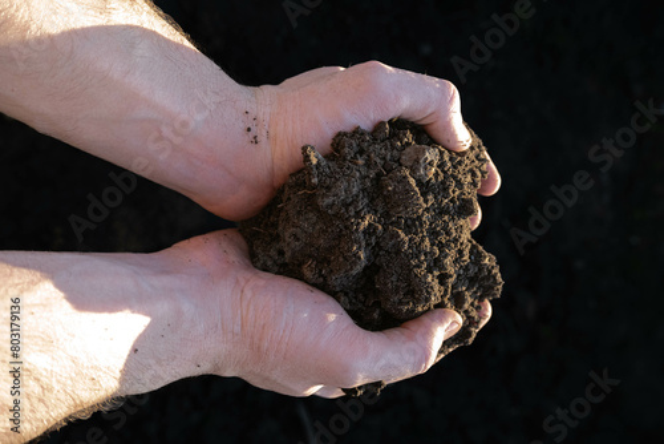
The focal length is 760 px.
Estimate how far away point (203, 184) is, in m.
0.431
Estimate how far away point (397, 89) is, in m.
0.416
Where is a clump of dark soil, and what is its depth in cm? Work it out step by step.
Position in the image: (381, 229)
Endpoints: (270, 202), (493, 258)
Size in pixels = √((493 - 270)² + (258 - 202)²) = 230 px
Actual size ≈ 12.5 cm
Distance = focal length × actual size / size in pixels = 760 × 12.5 / 230 = 41.3 cm
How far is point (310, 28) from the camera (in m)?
0.545
